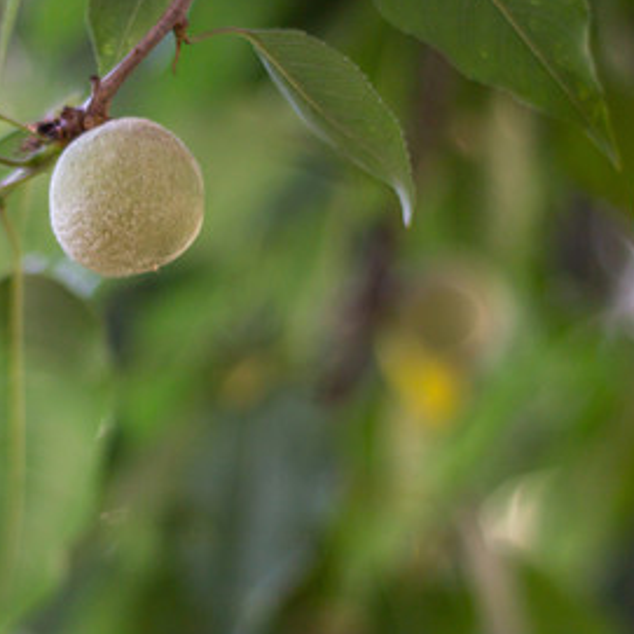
What depth does the camera see the green leaf at (338, 106) at, in inches? -> 13 inches
Could you estimate how far pixel (104, 17) is from the camera, in inches? -> 14 inches
need distance the green leaf at (338, 106) to the unripe peach at (127, 197)
Give it in inches. -> 2 inches
